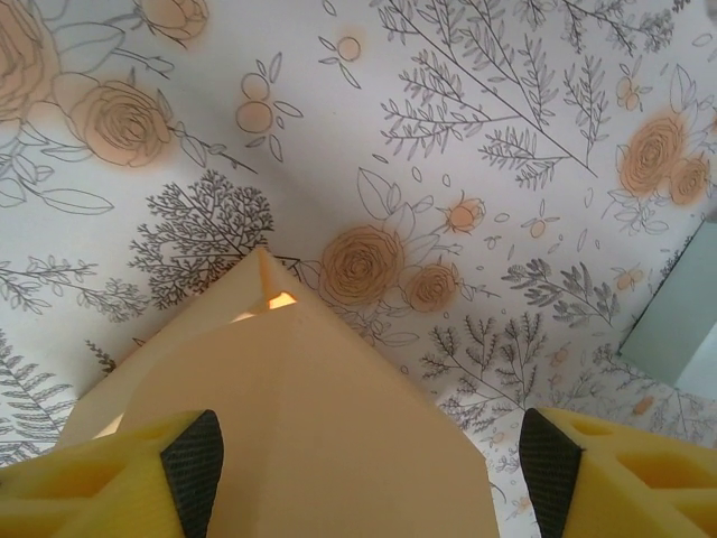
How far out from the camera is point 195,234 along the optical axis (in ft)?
0.54

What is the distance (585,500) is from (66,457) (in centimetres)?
8.3

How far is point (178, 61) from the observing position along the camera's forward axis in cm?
14.1

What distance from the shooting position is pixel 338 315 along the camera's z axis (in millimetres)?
204

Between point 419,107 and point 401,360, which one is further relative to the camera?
point 401,360

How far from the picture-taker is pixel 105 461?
0.230 feet

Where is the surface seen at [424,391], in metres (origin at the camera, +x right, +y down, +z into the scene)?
(0.035, 0.069, 0.247)

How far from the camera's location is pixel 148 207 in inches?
6.13

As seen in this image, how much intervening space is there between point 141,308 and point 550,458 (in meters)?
0.15

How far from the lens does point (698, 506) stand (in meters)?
0.06

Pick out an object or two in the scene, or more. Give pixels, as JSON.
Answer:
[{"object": "box", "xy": [280, 415]}]

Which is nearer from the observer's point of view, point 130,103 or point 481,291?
point 130,103

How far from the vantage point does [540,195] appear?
21.9cm

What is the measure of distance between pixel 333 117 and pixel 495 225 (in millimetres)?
99

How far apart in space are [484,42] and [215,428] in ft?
0.56

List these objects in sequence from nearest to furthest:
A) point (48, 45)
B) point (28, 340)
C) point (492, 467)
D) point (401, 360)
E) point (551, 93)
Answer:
1. point (48, 45)
2. point (28, 340)
3. point (551, 93)
4. point (401, 360)
5. point (492, 467)

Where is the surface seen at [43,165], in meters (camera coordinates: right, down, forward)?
(-0.103, -0.034, 0.139)

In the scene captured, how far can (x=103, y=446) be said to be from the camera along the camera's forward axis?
0.07 meters
